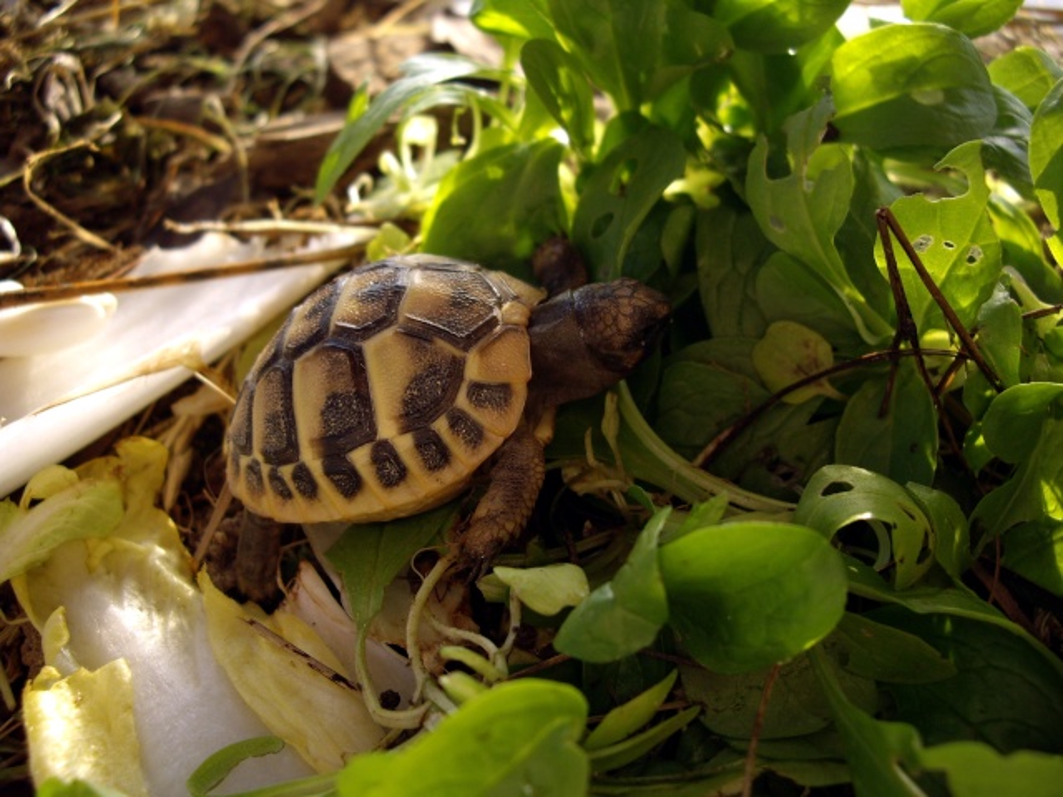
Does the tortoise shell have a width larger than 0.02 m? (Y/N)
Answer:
Y
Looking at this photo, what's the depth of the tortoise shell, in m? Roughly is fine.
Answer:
Its depth is about 0.17 m.
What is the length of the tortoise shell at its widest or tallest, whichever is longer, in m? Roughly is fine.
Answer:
I'd say 0.05 m.
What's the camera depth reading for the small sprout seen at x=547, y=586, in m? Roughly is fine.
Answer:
It's roughly 0.14 m from the lens.
